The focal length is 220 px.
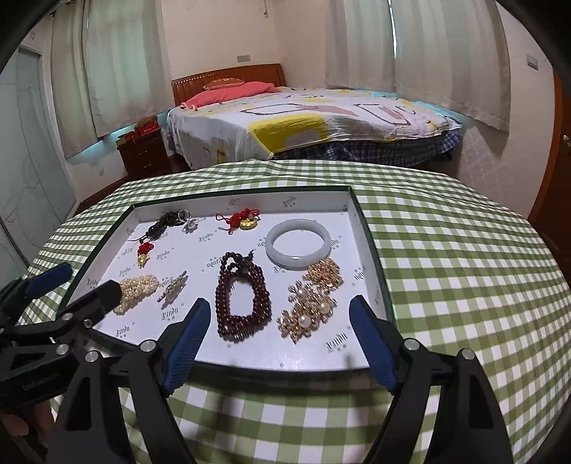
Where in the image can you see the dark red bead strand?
(243, 300)

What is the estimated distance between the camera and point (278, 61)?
2.08 metres

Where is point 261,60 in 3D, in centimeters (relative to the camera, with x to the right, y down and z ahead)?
(-21.7, -228.4, 199.0)

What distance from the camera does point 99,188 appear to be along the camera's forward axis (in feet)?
5.93

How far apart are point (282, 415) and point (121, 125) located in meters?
2.53

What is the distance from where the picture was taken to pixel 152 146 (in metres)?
1.68

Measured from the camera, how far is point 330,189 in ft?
0.84

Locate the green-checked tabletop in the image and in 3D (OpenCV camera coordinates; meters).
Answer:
(464, 271), at (0.206, 0.030, 0.177)

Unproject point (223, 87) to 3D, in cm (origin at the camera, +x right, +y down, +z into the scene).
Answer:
(-53.9, -153.1, 168.0)

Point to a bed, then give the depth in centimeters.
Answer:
[321, 121], 51.0 centimeters

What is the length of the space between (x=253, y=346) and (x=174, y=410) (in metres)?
0.09

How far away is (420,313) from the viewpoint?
15.6cm

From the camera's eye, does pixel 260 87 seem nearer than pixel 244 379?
No

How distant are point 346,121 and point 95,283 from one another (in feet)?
2.29

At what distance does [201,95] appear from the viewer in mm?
1654

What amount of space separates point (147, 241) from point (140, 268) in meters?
0.05

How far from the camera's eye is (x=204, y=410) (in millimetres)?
117

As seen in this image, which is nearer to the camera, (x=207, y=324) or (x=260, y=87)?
(x=207, y=324)

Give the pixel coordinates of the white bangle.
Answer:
[299, 243]

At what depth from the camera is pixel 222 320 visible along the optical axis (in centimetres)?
16.7

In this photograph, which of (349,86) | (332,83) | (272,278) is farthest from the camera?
(332,83)
